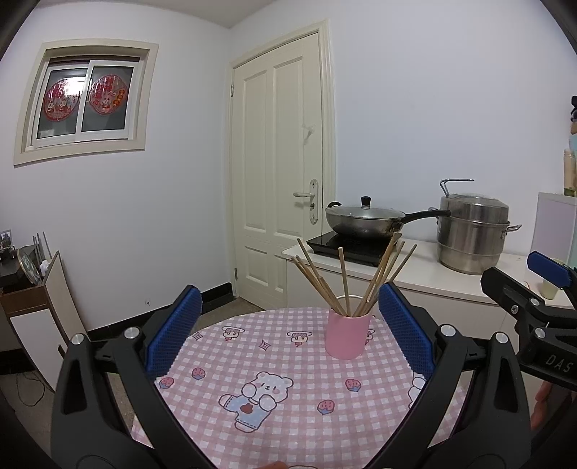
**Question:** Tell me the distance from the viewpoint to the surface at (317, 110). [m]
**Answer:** Approximately 1.153 metres.

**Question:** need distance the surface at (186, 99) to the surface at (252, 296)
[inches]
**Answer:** Approximately 66.2 inches.

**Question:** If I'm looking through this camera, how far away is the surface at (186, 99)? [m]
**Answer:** Approximately 1.388 metres.

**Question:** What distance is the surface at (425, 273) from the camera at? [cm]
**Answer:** Approximately 57.9 centimetres.

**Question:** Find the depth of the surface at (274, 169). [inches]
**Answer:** Approximately 56.1 inches.

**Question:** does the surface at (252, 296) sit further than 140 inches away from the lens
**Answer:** No.

